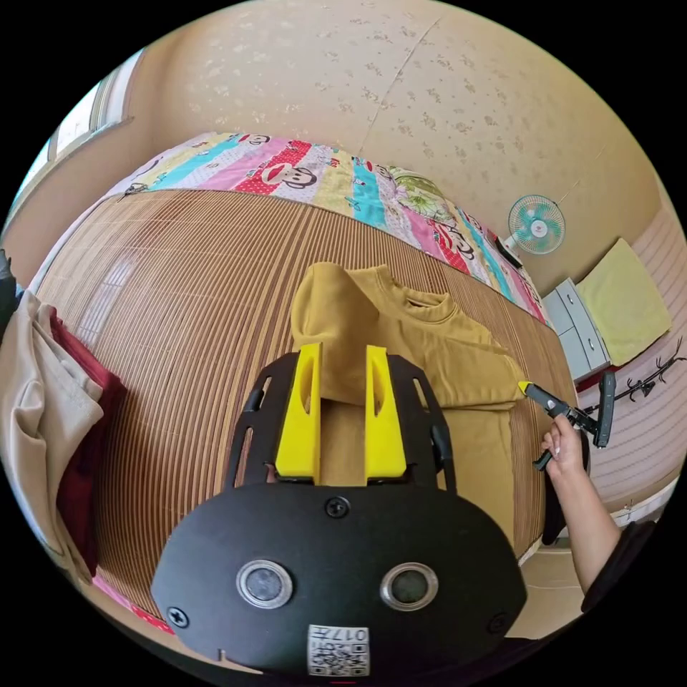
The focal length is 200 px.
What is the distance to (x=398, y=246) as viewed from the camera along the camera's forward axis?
528mm

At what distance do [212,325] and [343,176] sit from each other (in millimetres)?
835

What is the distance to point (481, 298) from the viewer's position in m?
0.596

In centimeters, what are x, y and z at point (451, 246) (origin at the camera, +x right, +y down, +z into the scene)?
(43.5, -43.1, 71.4)

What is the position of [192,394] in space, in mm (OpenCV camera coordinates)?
(-204, 59, 215)

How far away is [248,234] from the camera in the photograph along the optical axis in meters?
0.354

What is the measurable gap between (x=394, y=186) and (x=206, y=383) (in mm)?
1184

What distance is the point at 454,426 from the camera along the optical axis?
33.2 cm

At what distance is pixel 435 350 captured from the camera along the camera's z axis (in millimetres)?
365

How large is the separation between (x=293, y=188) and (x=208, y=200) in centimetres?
26.5

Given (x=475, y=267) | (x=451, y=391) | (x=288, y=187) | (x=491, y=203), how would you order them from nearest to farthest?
(x=451, y=391), (x=288, y=187), (x=475, y=267), (x=491, y=203)

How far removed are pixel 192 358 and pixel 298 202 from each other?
0.479 meters

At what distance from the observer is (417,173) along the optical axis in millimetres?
864

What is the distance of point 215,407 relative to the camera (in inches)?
8.57

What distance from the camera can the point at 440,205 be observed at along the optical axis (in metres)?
0.784

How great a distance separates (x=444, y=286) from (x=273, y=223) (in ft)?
1.583

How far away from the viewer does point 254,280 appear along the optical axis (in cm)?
31.4

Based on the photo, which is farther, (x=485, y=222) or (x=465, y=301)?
(x=485, y=222)

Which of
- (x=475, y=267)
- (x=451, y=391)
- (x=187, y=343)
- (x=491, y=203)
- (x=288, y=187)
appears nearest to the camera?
(x=187, y=343)

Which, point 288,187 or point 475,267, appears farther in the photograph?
point 475,267

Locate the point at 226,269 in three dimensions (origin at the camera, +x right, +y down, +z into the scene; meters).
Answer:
(-0.216, -0.142, 0.303)

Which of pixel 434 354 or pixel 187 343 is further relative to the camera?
pixel 434 354

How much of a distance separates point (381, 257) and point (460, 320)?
0.256 metres
